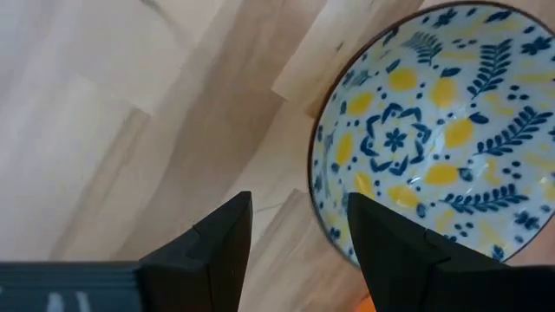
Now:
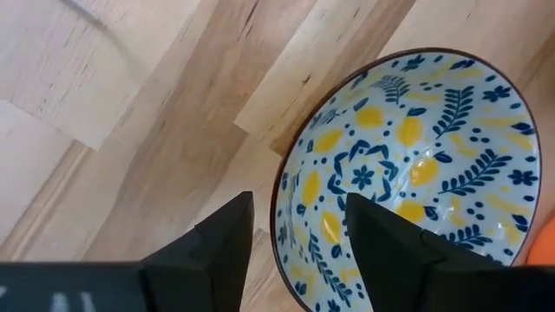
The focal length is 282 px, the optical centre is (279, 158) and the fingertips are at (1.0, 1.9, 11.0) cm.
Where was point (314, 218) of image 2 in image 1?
[347, 177]
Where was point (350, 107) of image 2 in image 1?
[383, 69]
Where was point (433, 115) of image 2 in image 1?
[468, 75]
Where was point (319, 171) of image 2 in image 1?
[352, 133]
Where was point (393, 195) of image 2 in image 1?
[426, 158]
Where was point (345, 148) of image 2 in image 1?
[377, 111]
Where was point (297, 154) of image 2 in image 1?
[330, 116]
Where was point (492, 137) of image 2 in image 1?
[531, 93]
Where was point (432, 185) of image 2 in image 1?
[467, 147]
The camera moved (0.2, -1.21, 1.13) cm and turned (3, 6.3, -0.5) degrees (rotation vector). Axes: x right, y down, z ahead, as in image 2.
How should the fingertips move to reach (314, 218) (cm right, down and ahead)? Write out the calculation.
In image 1: (347, 177)
Lens distortion: small
Corrected for the turn = (347, 177) rotated by (-3, -6.3, 0.5) degrees = (315, 192)
Parallax in y = 192 − 218 = -26 px
Pixels from centre = 192 − 158 = 34 px
Depth = (focal length × move down − pixels from centre × move ahead) ÷ parallax = (282 × (-1.21) − 34 × 1.13) ÷ (-26) = (-341.22 − 38.42) ÷ (-26) = -379.64 ÷ (-26) = 14.6 cm
Right of the camera = (x − centre x) × depth ÷ focal length = (314 − 279) × 14.6 ÷ 282 = 1.8 cm
Down from the camera = (y − centre y) × depth ÷ focal length = (218 − 158) × 14.6 ÷ 282 = 3.1 cm
Offset = (right, down, depth) − fingertips = (1.8, 3.1, 14.6) − (1.0, 1.9, 11.0) = (0.8, 1.2, 3.6) cm
Would closing now pinch that exact spot? no
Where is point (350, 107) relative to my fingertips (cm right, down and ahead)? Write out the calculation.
In image 1: (383, 69)
Lens distortion: small
Corrected for the turn = (383, 69) rotated by (-3, -6.3, 0.5) degrees = (348, 88)
Parallax in y = 88 − 107 = -19 px
Pixels from centre = 88 − 158 = -70 px
Depth = (focal length × move down − pixels from centre × move ahead) ÷ parallax = (282 × (-1.21) − (-70) × 1.13) ÷ (-19) = (-341.22 − (-79.1)) ÷ (-19) = -262.12 ÷ (-19) = 13.8 cm
Right of the camera = (x − centre x) × depth ÷ focal length = (350 − 279) × 13.8 ÷ 282 = 3.5 cm
Down from the camera = (y − centre y) × depth ÷ focal length = (107 − 158) × 13.8 ÷ 282 = -2.5 cm
Offset = (right, down, depth) − fingertips = (3.5, -2.5, 13.8) − (1.0, 1.9, 11.0) = (2.5, -4.4, 2.8) cm
Would closing now pinch that exact spot? no
